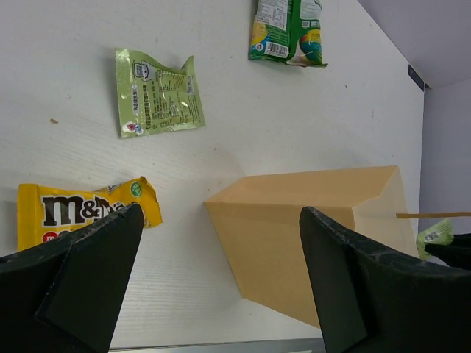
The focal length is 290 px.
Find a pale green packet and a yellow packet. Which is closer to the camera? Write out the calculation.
Pale green packet: pixel (159, 101), depth ≈ 32.8 cm
Yellow packet: pixel (51, 212), depth ≈ 24.2 cm
Compare the depths: 24.2 < 32.8
Answer: yellow packet
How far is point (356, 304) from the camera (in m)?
0.08
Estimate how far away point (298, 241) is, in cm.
25.8
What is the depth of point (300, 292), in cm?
28.9
